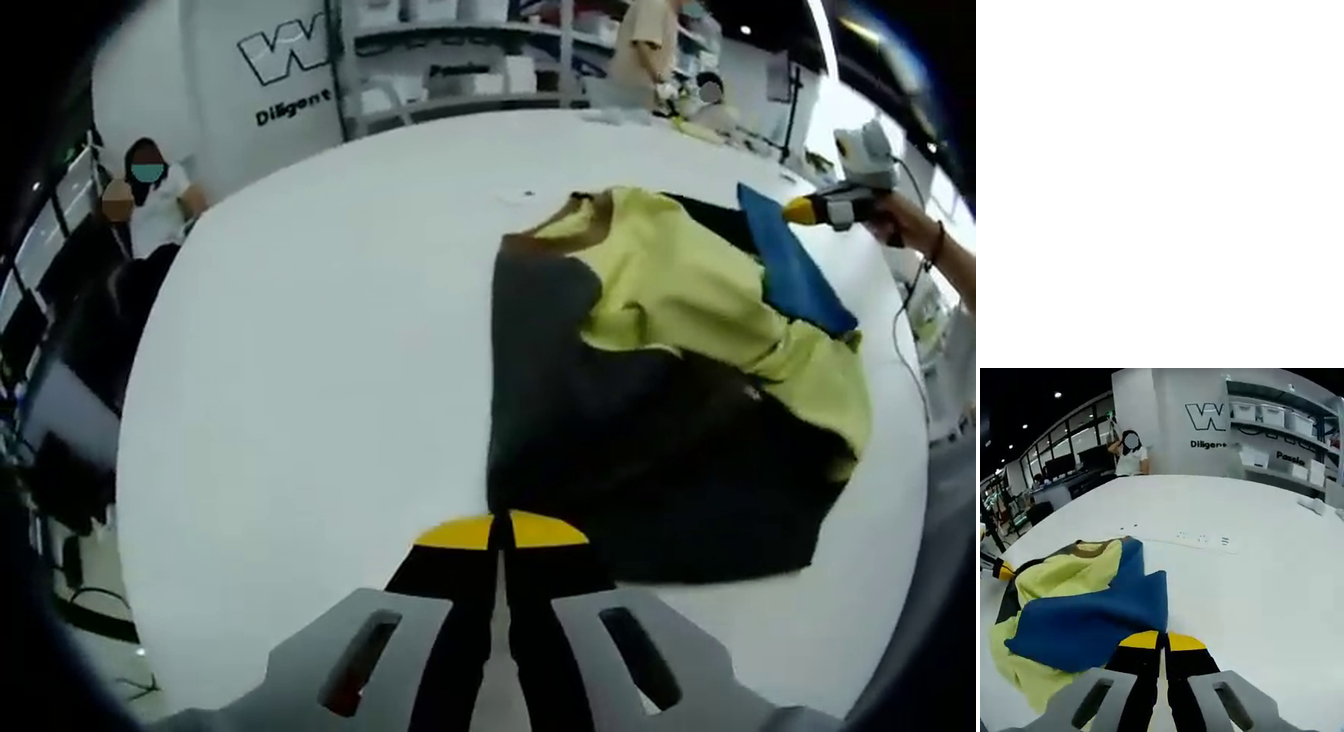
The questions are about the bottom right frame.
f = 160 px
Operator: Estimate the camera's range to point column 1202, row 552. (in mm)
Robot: ~271 millimeters
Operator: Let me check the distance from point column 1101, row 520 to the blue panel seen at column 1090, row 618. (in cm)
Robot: ~34.3 centimeters
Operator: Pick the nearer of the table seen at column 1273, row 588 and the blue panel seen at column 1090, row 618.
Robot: the blue panel
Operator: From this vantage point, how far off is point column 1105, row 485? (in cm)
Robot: ~84.0 centimeters
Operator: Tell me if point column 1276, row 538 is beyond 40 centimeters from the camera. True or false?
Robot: false
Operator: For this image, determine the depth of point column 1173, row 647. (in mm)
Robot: ~81 millimeters
